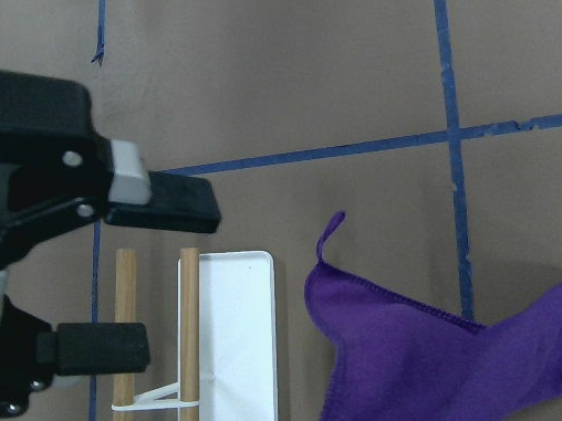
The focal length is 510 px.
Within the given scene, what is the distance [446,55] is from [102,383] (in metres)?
0.493

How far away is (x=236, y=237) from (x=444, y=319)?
0.214 m

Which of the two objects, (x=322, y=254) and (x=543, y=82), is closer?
(x=543, y=82)

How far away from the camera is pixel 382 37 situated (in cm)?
47.7

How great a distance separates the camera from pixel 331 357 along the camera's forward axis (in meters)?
0.464

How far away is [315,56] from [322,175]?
0.393 ft

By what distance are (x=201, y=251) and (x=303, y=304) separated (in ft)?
0.414

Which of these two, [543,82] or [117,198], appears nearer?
[117,198]

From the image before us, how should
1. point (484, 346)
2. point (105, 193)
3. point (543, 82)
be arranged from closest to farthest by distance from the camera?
point (105, 193) < point (484, 346) < point (543, 82)

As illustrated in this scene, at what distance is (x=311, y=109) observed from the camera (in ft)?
1.640

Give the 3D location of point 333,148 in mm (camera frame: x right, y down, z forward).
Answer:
(50, -59, 486)

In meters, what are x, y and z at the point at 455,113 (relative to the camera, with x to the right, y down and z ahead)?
(0.150, -0.084, 0.442)

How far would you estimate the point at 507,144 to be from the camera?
42.1 cm

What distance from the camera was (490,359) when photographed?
36.6 cm

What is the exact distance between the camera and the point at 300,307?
0.482m

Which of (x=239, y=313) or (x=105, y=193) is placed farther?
(x=239, y=313)

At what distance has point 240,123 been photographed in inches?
20.99

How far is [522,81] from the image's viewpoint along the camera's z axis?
0.422m

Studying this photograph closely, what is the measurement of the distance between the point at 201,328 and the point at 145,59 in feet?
1.049

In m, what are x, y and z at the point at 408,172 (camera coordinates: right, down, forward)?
(0.113, -0.033, 0.453)

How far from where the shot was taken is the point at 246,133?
52.8cm

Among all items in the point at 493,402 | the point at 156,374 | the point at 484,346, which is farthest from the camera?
the point at 156,374

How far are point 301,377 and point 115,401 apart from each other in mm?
166
